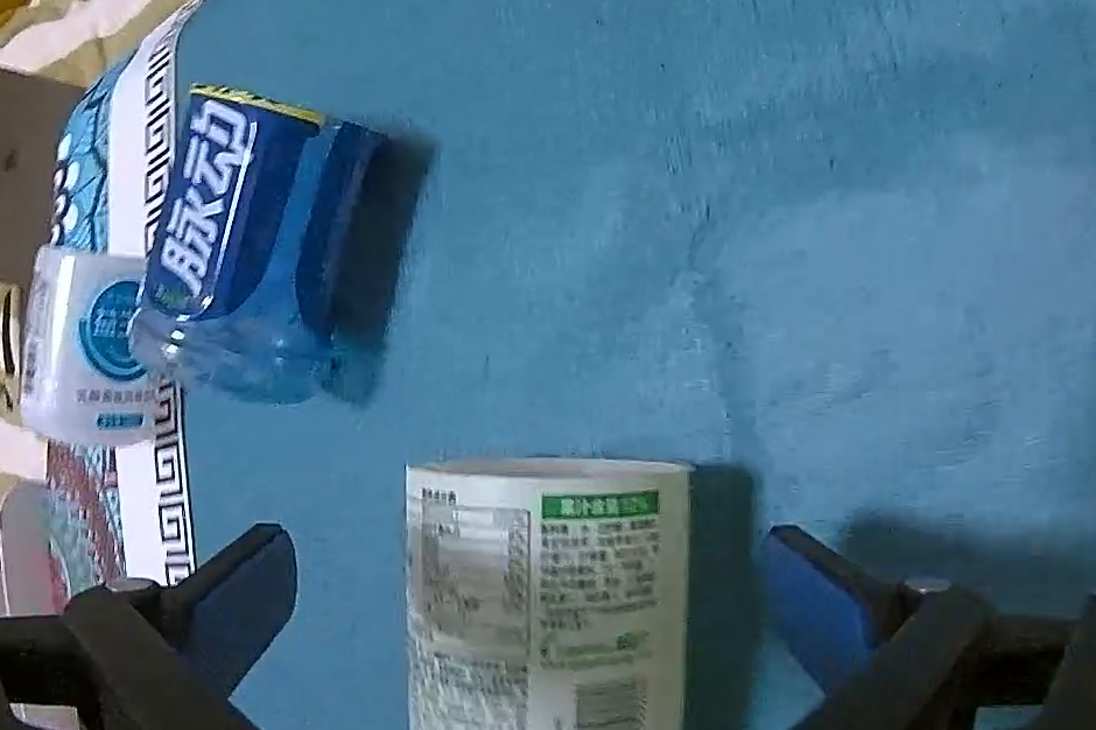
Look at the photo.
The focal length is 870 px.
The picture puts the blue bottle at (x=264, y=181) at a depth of 8.9 in.
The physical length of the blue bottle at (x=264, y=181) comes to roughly 3.2 in.
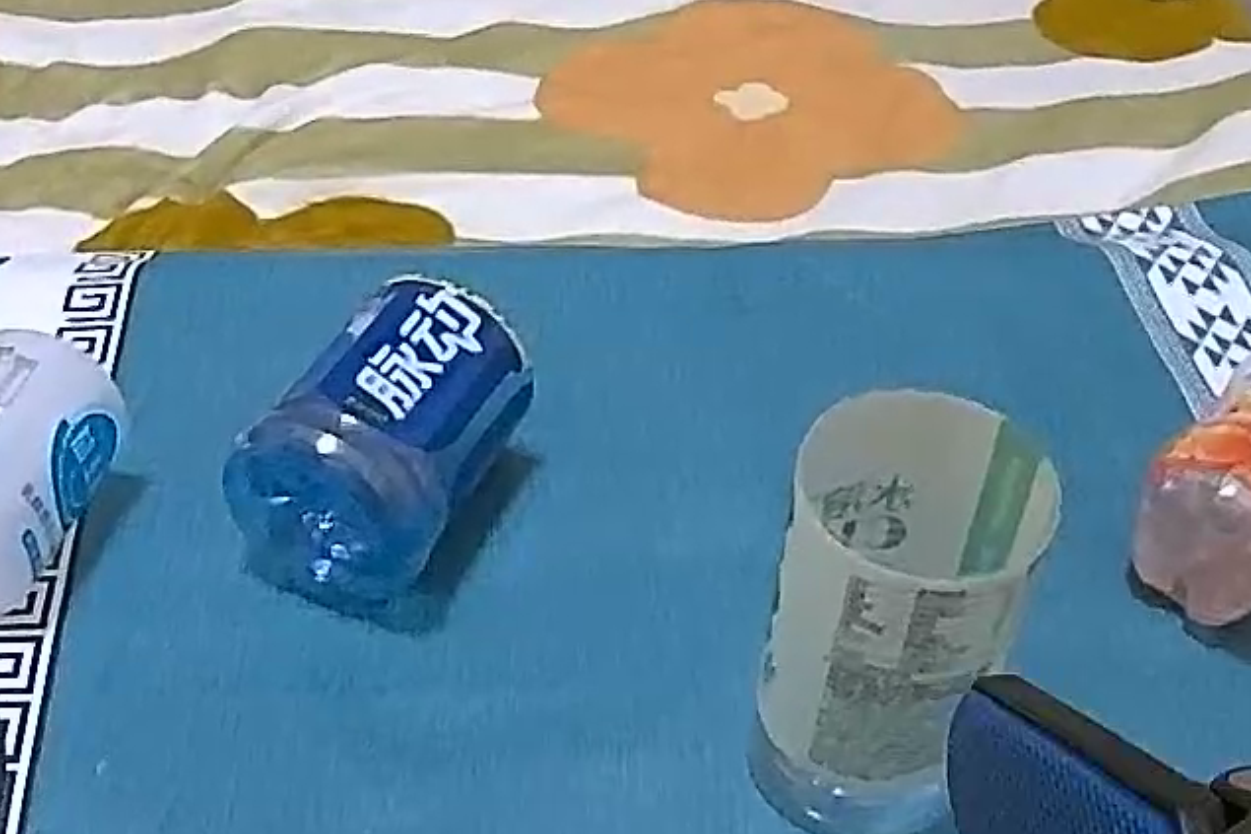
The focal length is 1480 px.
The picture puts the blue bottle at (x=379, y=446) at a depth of 16.0 in.
